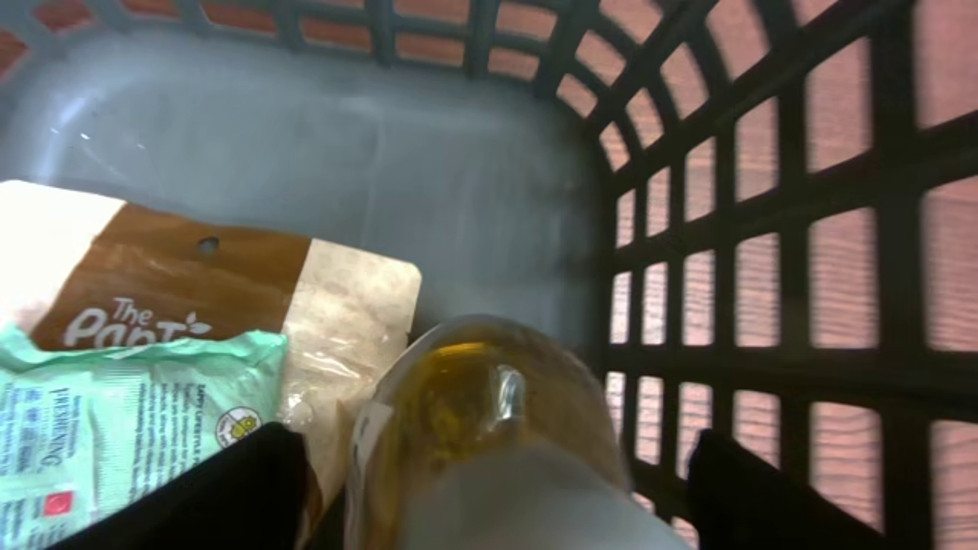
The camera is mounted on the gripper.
If a plan requires the teal packet at column 119, row 413 to be left of the gripper in the camera view, is that requirement met?
Answer:
yes
Would the teal packet at column 119, row 413 have to move leftward in the picture to reach its centre?
Answer:
no
